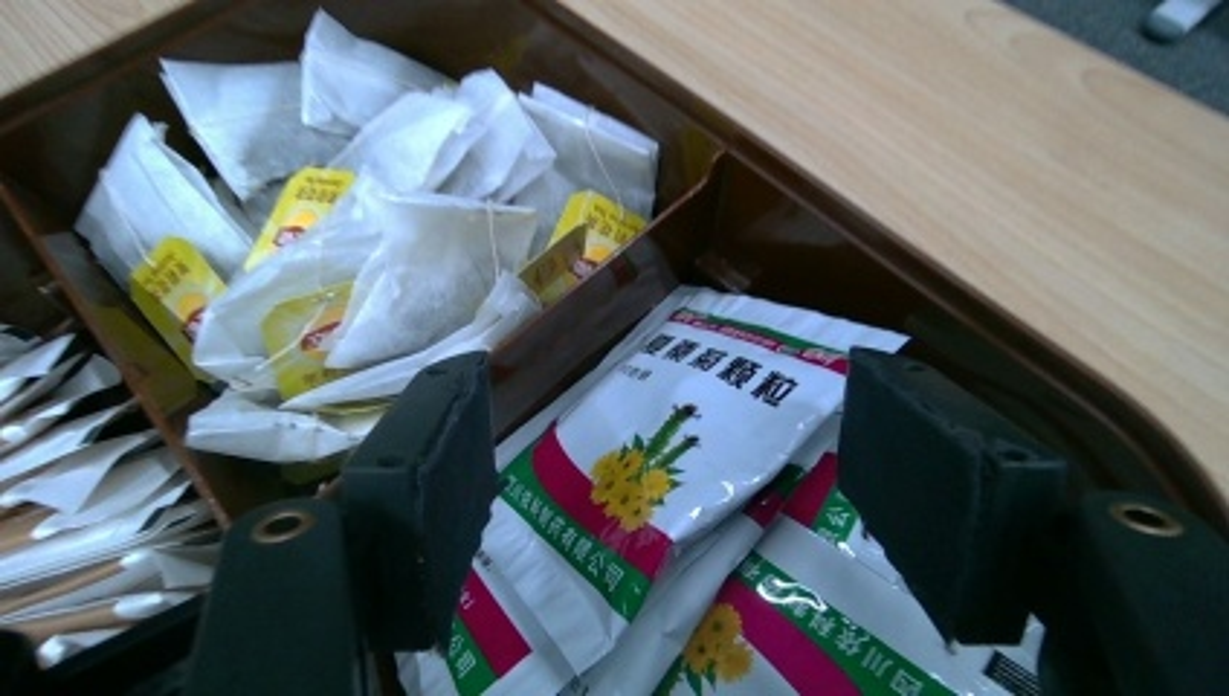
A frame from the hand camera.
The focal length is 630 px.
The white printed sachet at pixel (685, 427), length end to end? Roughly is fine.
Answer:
0.08 m
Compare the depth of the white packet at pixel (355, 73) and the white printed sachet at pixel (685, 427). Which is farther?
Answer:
the white packet
